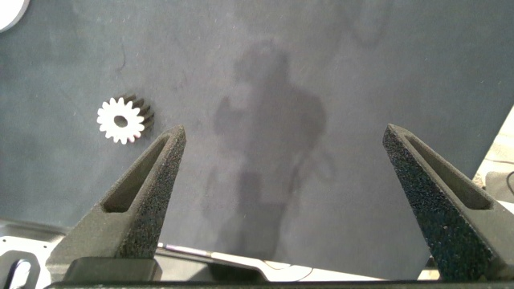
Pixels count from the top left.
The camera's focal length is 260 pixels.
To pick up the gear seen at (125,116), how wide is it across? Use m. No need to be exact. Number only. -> 0.06
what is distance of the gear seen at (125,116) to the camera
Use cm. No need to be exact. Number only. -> 28
